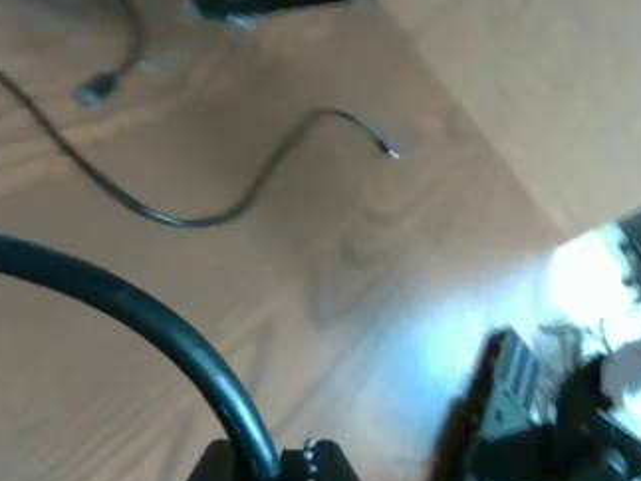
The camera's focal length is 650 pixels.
For this image, determine the depth of the spot at <411, 16>. (Unit: cm)
=> 96.5
Looking at this photo, what's the depth of the spot at <161, 92>? (Unit: cm)
=> 54.3
What's the distance between the spot at <161, 92> and the spot at <405, 257>? (Unit: cm)
=> 30.2
Let me know the depth of the spot at <514, 458>. (Unit: cm)
=> 54.1
Can you tell how far the spot at <423, 16> is from the camera? (Unit: cm)
=> 95.8
